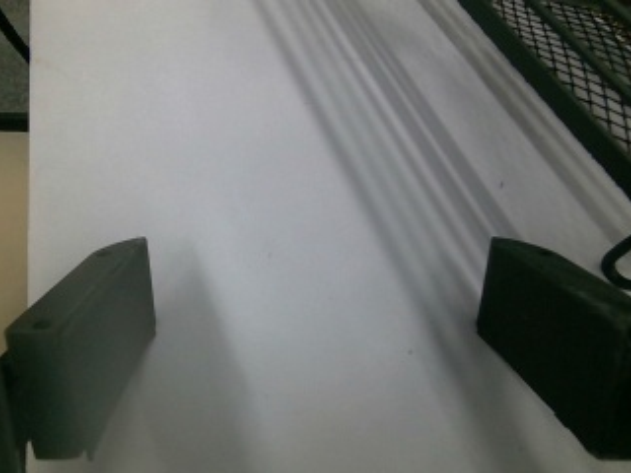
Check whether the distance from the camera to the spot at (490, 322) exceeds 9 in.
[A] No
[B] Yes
A
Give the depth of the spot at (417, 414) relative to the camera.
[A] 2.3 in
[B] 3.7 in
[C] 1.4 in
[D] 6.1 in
B
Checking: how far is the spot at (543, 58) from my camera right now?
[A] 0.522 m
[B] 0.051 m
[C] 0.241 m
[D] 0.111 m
D
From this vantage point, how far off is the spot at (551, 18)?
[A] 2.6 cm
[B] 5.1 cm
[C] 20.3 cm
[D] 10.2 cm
D
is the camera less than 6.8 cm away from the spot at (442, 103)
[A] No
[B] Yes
A
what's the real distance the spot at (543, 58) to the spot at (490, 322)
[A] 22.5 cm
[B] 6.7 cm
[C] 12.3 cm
B
